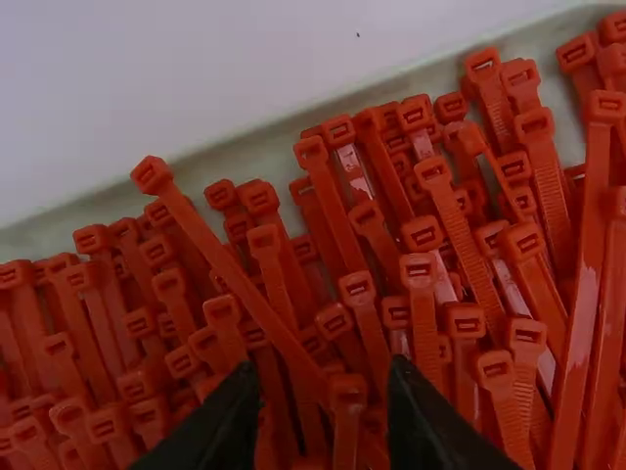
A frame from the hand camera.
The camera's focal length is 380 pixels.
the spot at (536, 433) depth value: 3.9 inches
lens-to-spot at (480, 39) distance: 4.6 inches
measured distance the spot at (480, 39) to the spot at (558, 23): 1.0 inches
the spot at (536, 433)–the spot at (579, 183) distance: 2.8 inches
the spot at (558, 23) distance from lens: 4.6 inches
